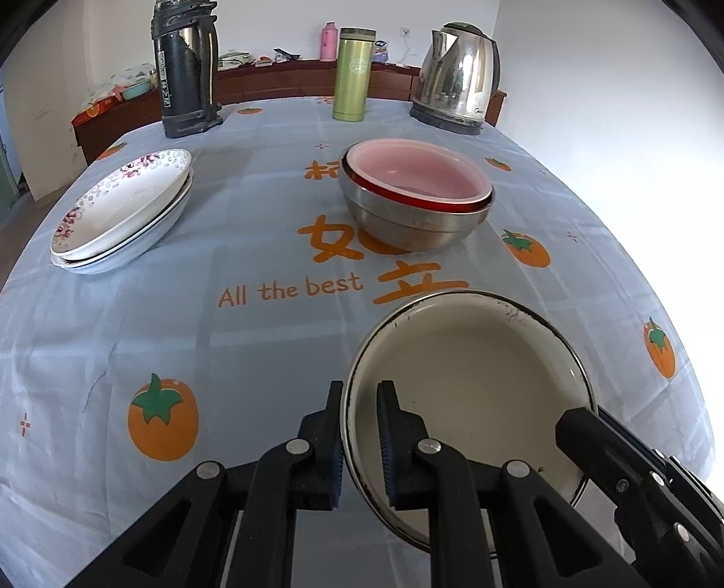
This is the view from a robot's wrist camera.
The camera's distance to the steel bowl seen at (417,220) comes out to 187 millimeters.
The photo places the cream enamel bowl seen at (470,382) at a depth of 117 millimeters.
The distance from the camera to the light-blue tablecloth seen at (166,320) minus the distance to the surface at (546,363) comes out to 65 millimeters.
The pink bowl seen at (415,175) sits 254 millimeters from the camera.
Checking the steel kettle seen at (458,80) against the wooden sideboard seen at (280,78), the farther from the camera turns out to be the wooden sideboard.
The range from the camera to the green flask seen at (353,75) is 402 millimeters.
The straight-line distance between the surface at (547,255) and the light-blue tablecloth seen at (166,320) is 360 millimeters.
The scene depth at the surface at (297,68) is 1591 millimeters.
